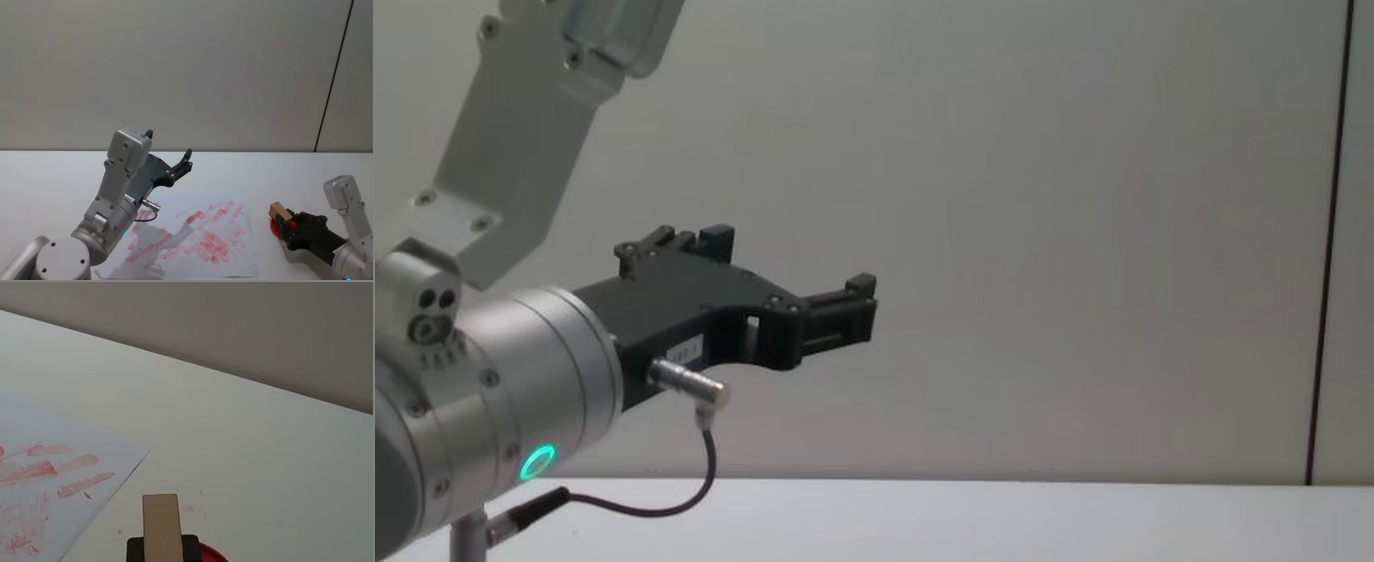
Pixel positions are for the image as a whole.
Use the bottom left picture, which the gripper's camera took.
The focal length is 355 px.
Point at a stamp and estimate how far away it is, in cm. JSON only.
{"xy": [163, 535], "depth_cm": 16.0}
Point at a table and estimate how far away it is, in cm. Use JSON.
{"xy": [334, 474], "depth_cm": 27.1}
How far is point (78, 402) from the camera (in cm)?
32.6
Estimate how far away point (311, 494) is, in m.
0.258
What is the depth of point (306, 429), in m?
0.305
